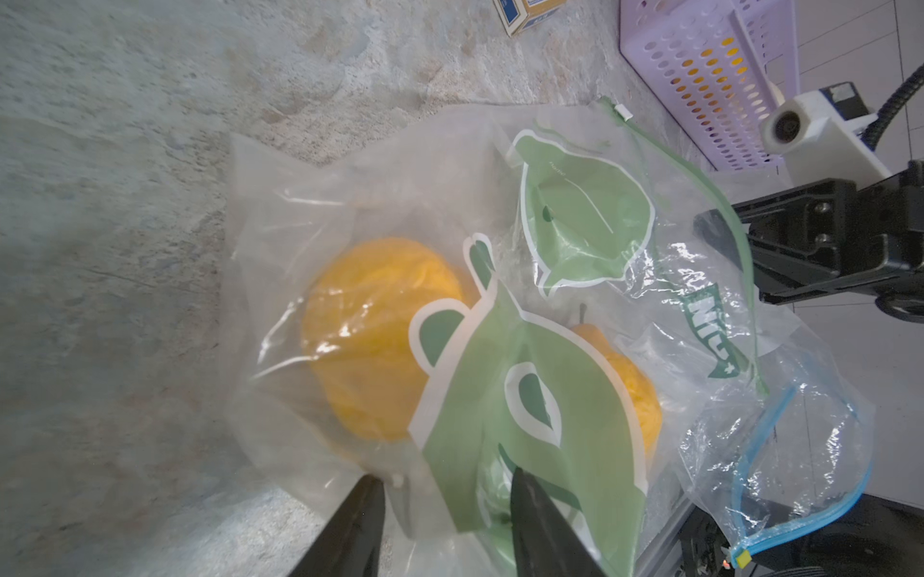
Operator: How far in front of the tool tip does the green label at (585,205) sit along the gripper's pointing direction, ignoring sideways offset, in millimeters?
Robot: 123 millimeters.
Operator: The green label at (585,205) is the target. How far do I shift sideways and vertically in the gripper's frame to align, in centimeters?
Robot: 7.7 centimeters right, then 5.1 centimeters up.
